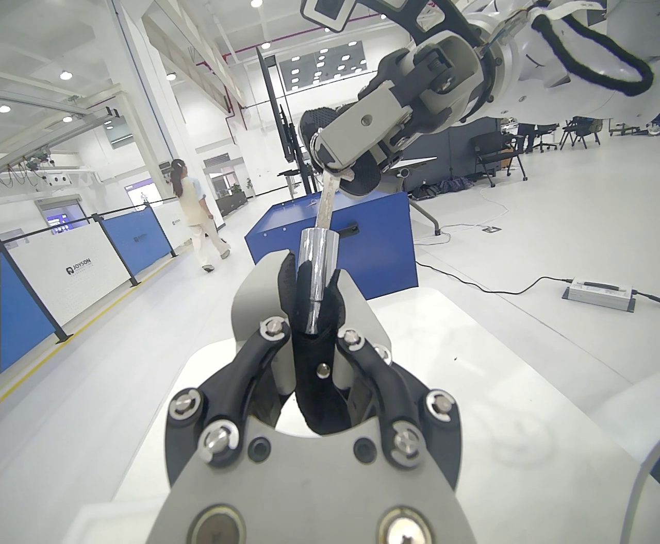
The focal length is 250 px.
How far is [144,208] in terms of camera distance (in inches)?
175.89

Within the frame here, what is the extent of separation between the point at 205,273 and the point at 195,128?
505.7 centimetres

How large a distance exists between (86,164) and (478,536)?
7.915 m

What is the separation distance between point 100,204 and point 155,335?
207.82 inches

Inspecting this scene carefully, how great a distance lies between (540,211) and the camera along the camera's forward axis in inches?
89.01

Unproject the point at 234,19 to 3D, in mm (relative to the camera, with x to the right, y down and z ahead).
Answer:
(-1560, -4964, 4414)

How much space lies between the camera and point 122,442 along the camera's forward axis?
1.130 metres

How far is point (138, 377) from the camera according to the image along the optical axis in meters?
1.588

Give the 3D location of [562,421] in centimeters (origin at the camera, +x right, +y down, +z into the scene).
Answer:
(27.5, 16.2, 25.1)

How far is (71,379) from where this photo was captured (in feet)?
5.825

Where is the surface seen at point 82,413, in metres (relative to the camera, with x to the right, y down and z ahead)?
(-1.418, 0.833, 1.386)

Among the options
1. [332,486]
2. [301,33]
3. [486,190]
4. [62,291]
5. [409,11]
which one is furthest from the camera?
[301,33]

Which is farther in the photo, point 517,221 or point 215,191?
point 215,191

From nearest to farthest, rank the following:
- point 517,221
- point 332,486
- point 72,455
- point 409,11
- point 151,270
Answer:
point 332,486, point 409,11, point 72,455, point 517,221, point 151,270

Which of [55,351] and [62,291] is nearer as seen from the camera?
[55,351]

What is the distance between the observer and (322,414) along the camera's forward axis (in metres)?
0.109

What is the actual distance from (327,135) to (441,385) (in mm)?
355

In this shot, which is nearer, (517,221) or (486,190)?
(517,221)

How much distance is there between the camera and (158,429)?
39.9cm

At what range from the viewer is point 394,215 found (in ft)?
1.926

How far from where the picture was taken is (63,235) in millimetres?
2818

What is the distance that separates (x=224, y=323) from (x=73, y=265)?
249.3 centimetres

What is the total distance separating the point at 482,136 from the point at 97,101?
6780 millimetres
